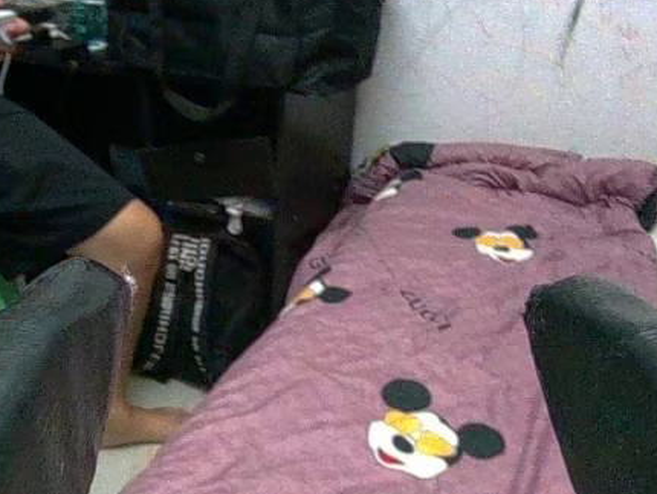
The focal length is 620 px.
Camera distance of the point at column 323, row 66, in cm? Return JSON.
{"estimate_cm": 96.9}
What's the distance from my viewpoint to the point at column 193, row 199, in cm? Return JSON.
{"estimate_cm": 113.9}
I want to know how far the point at column 508, row 404 is from the camera. Measure in cm. Return JSON.
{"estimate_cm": 66.9}
Need the farther of the point at column 265, row 378 and the point at column 607, row 48 from the camera. Return JSON.
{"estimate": "point at column 607, row 48"}
How far away from the viewer does the point at column 2, row 392 sit, in cm? Return JSON.
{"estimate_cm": 5.9}
Compute the depth of the point at column 559, row 165 in camera coordinates. Measure in cm. Return JSON.
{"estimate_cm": 115.3}
Any idea how far the point at column 2, row 392 is from the point at column 323, row 66, in cm? Return JSON.
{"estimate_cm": 95.5}
